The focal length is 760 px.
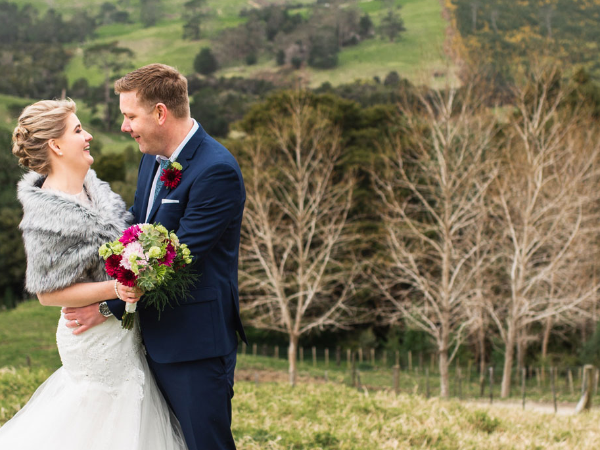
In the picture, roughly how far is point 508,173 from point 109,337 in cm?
2442

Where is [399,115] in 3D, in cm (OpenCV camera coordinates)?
(483, -531, 3756)

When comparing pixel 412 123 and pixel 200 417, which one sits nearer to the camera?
pixel 200 417

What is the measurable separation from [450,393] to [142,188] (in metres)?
23.9

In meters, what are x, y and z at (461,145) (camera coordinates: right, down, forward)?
(5.36, -2.63, 25.57)

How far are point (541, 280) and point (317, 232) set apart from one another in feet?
27.9

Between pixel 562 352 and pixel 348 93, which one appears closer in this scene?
pixel 562 352

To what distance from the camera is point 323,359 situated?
34.1 meters

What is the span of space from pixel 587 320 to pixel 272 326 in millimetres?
14639

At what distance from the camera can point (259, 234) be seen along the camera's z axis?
84.8ft

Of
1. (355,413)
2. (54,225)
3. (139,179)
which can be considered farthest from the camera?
(355,413)

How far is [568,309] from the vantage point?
23.7 meters

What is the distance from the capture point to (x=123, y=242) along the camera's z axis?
3861mm

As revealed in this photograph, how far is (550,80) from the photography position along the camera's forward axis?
2720 cm

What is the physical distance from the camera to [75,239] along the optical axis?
13.7 ft

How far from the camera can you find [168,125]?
13.7ft

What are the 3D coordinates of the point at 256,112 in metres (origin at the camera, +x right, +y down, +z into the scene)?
(-2.09, -5.39, 36.88)

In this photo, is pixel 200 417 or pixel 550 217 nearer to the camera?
pixel 200 417

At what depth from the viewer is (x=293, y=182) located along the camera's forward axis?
27644mm

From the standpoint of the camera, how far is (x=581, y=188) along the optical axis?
30630 mm

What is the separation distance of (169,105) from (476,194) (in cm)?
2285

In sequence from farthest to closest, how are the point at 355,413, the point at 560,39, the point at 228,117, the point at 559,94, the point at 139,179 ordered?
the point at 560,39, the point at 228,117, the point at 559,94, the point at 355,413, the point at 139,179

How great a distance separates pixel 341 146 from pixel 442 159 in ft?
41.2
